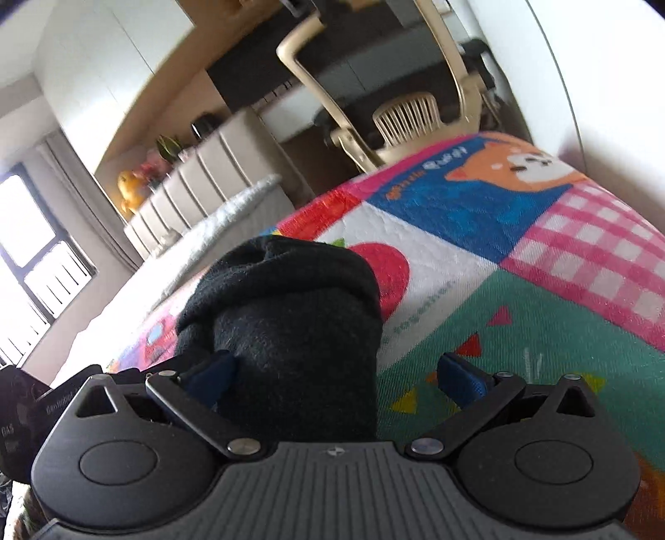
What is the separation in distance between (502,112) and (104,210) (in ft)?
9.986

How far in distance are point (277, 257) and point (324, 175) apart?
55.36 inches

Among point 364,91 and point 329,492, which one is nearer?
point 329,492

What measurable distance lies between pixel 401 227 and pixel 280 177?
1091mm

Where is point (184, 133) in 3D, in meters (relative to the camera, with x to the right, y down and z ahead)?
(-1.061, -1.043, 1.778)

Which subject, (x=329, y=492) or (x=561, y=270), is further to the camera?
(x=561, y=270)

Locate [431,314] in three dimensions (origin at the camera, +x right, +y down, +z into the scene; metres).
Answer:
(0.055, 0.018, 0.178)

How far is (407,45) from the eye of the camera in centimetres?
64.7

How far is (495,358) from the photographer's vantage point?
0.427ft

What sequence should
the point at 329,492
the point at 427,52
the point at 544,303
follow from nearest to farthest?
the point at 329,492, the point at 544,303, the point at 427,52

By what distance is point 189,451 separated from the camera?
0.169 ft

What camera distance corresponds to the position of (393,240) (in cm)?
25.7

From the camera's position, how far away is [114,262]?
2.358 meters

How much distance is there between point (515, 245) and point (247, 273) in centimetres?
16.1

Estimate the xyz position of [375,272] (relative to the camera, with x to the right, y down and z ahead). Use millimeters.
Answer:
(29, -9, 241)

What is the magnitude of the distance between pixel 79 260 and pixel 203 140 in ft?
5.573

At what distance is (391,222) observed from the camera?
0.278 m

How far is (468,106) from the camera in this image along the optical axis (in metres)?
0.685

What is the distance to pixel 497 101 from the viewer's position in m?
0.721

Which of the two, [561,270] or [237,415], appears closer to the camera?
[237,415]

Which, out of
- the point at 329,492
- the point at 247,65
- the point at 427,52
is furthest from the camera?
the point at 247,65

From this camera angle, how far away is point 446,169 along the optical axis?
0.959 feet
